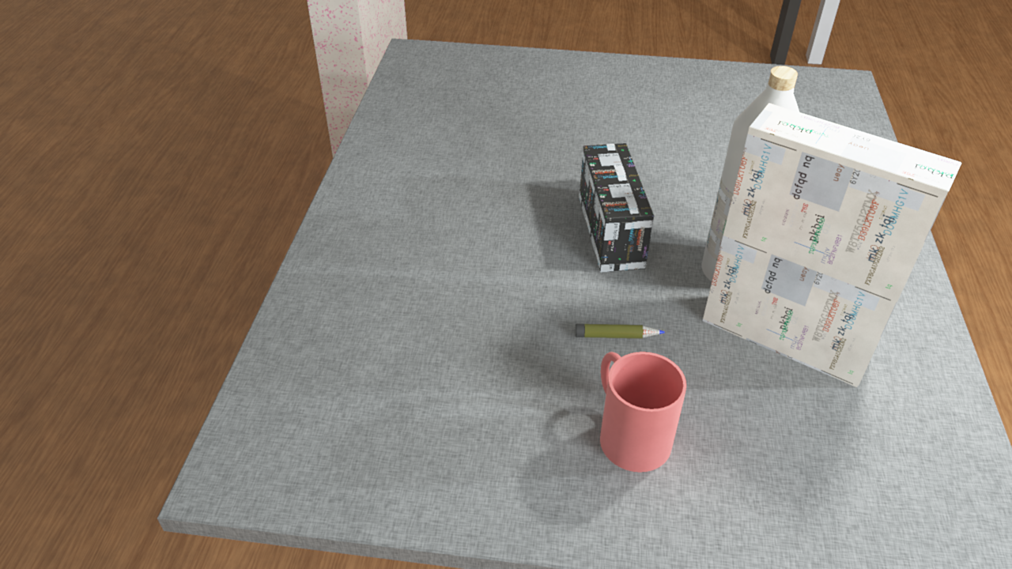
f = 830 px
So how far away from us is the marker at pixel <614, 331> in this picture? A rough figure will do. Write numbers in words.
One hundred eight centimetres
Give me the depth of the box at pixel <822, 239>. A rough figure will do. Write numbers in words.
Ninety-four centimetres
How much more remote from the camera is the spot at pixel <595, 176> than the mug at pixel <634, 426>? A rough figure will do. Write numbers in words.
Thirty centimetres
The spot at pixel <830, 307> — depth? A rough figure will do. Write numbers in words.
Ninety-eight centimetres
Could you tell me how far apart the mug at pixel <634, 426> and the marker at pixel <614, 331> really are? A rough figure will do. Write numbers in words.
Twenty-one centimetres
